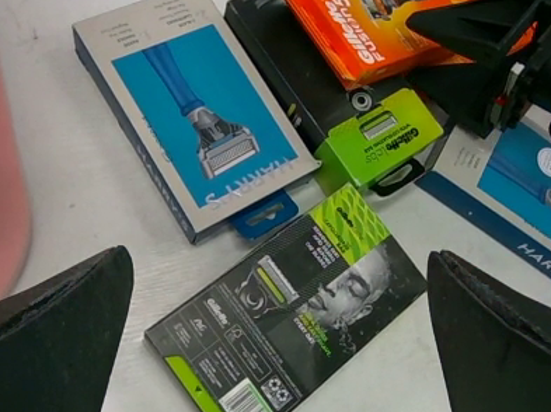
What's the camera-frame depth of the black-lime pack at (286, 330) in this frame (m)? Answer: About 0.363m.
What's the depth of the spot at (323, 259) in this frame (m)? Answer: About 0.385m.
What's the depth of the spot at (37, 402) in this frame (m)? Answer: About 0.098m.
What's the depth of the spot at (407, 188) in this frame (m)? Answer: About 0.484m.
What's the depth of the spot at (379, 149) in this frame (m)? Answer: About 0.428m.
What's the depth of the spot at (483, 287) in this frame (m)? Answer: About 0.110m.
